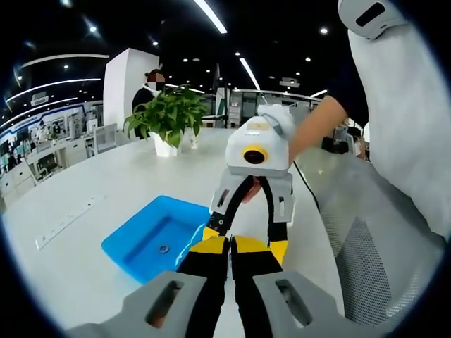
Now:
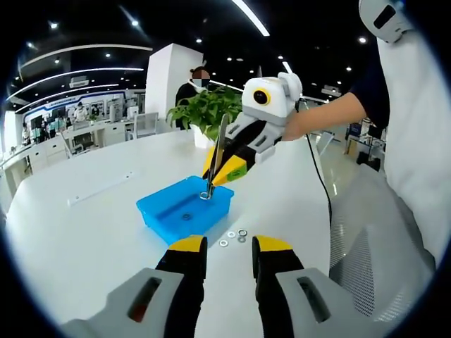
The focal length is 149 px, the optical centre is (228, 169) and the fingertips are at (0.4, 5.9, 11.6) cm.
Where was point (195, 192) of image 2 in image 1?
[166, 214]
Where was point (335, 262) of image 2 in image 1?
[336, 255]
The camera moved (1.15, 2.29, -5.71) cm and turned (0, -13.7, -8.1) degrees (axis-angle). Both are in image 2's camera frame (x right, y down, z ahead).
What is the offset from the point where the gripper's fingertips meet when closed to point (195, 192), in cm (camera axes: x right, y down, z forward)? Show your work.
In image 1: (166, 214)
Lens distortion: too large to triangulate
Estimated depth ≈ 36.7 cm
Right of the camera ≈ -8.3 cm
Down from the camera ≈ 5.8 cm
Offset = (right, down, depth) - fingertips = (-8.3, 5.8, 36.7) - (0.4, 5.9, 11.6) = (-8.7, -0.1, 25.1) cm
Between the fingers? no
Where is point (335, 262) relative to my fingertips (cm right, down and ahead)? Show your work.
In image 1: (336, 255)
Lens distortion: too large to triangulate
Estimated depth ≈ 19.6 cm
Right of the camera ≈ 21.3 cm
Down from the camera ≈ 18.6 cm
Offset = (right, down, depth) - fingertips = (21.3, 18.6, 19.6) - (0.4, 5.9, 11.6) = (20.9, 12.7, 8.0) cm
Between the fingers? no
